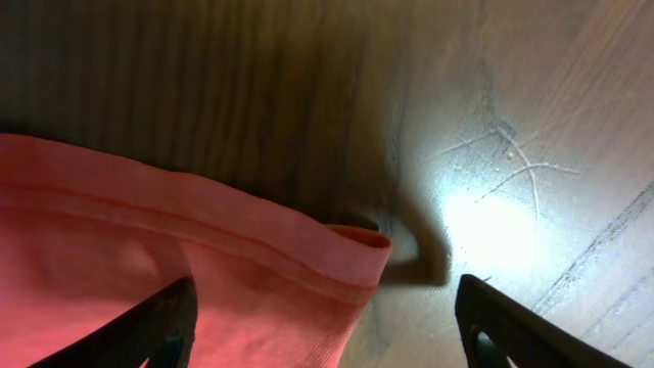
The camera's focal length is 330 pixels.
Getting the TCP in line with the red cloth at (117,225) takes 2.2 inches left and 0.9 inches up.
